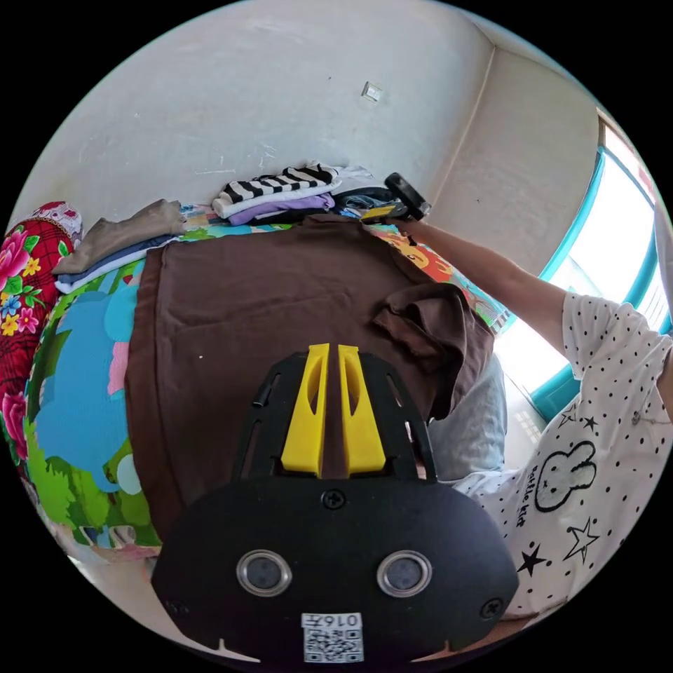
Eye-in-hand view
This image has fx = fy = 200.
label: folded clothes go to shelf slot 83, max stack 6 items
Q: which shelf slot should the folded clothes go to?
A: the folded clothes should go to shelf slot 83.
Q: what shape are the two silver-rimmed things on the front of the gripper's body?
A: round
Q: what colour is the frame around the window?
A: teal
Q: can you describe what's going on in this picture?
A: a dark brown garment is spread out on a colourful printed surface, with folded clothes lined up along the back by the wall. a person in a white top with a dotted pattern is reaching in from the right, and a black and yellow gripper is in the foreground. there's a bright window on the right side.
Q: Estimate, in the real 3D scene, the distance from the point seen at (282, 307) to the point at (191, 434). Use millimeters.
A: The Euclidean distance from the point seen at (282, 307) to the point at (191, 434) measures 256 millimeters.
